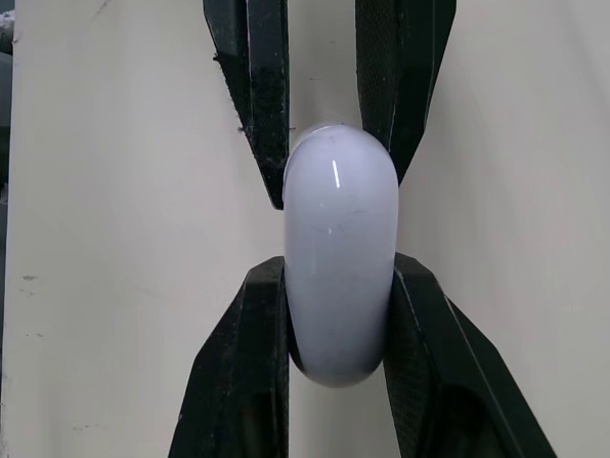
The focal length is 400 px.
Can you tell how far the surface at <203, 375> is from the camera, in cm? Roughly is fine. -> Roughly 6 centimetres.
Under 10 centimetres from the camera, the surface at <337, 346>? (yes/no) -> Yes.
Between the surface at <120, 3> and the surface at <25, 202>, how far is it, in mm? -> Roughly 101 millimetres.
